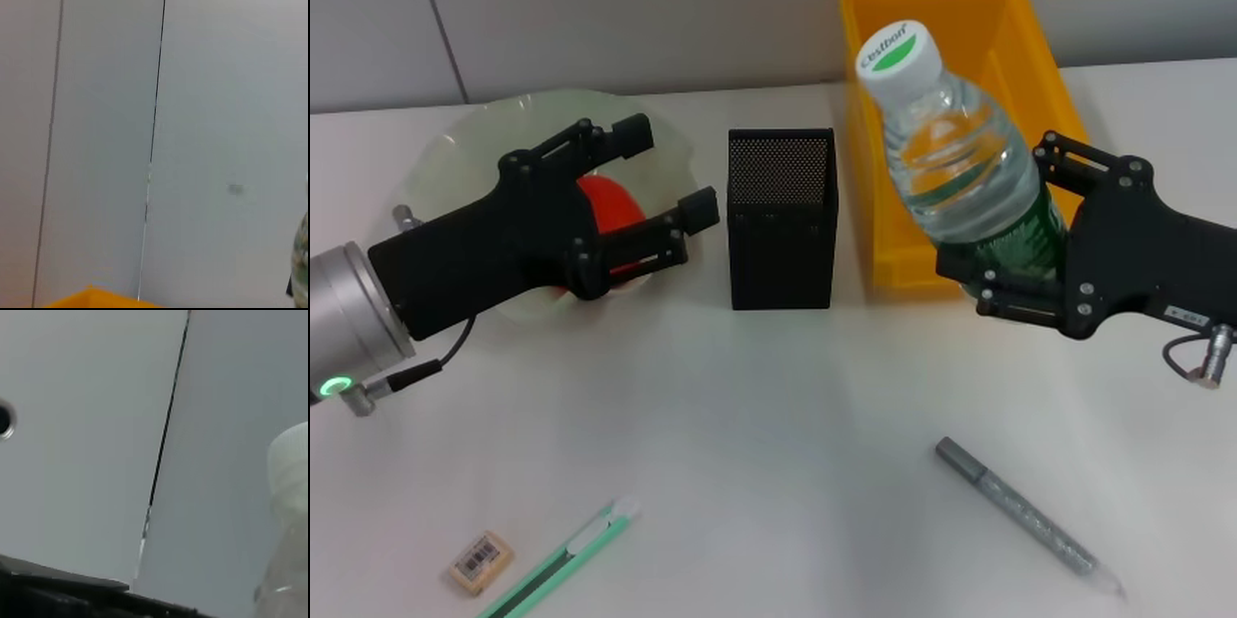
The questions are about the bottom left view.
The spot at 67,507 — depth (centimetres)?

93.0 centimetres

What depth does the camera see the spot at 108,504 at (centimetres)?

95.4 centimetres

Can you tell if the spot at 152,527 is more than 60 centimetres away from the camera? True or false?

true

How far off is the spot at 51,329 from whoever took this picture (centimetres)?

89.7 centimetres

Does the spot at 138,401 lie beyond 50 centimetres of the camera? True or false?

true

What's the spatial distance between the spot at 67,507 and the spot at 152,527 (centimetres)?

11.5 centimetres

